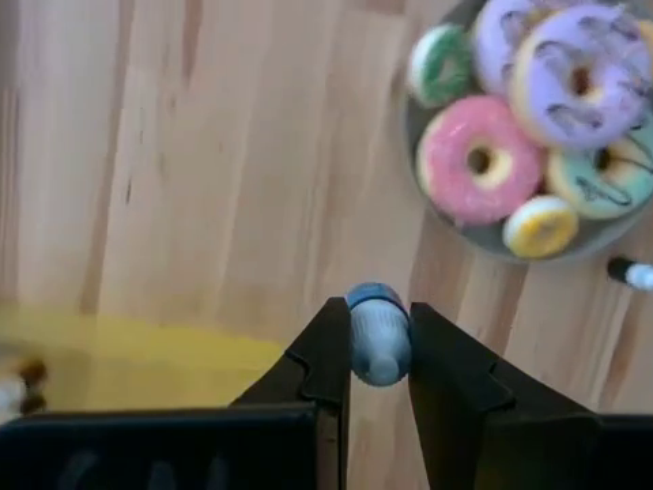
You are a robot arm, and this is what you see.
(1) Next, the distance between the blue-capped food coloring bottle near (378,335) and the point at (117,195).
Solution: 28.0 cm
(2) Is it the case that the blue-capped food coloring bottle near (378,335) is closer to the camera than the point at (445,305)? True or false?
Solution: true
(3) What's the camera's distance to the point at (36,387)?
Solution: 34.0 cm
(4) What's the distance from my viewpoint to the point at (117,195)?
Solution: 31.8 cm
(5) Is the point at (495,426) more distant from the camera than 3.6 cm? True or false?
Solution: true
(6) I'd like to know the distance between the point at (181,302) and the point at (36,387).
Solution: 13.0 cm
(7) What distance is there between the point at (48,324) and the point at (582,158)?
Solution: 39.6 cm
